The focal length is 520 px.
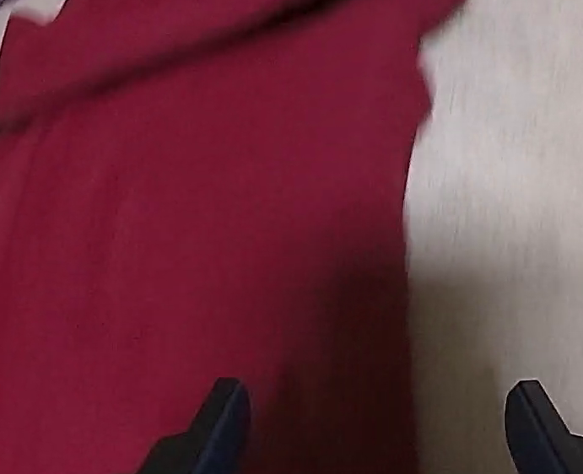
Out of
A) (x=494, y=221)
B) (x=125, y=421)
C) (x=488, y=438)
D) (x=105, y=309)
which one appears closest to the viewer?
(x=488, y=438)

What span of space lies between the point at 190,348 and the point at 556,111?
0.169m

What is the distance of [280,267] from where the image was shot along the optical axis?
7.55 inches

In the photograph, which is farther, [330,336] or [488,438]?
[330,336]

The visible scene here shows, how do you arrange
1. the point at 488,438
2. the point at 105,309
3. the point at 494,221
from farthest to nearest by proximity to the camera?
the point at 105,309
the point at 494,221
the point at 488,438

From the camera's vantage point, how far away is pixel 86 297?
0.243m

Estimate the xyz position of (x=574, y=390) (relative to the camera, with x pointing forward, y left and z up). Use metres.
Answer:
(0.132, -0.083, -0.046)

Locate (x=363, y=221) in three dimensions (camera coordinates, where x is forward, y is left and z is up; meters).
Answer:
(0.184, -0.026, 0.006)

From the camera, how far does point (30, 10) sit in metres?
0.552

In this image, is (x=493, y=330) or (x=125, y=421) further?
(x=125, y=421)

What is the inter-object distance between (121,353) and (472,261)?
15.1 cm

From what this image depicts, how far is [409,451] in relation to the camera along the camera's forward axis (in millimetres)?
147

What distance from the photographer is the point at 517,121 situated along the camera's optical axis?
18.0cm

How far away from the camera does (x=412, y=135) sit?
0.198 m

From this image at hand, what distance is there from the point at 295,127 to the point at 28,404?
190 millimetres

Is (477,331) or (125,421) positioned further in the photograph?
(125,421)

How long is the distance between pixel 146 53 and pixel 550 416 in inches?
11.52

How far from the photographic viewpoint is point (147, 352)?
20.9 cm

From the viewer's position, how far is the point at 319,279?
0.183m

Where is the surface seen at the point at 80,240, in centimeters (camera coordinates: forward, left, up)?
(26.6, 11.5, -0.2)

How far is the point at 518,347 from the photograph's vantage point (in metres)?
0.147

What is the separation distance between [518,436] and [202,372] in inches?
4.96

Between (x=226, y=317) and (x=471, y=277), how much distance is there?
0.091 meters
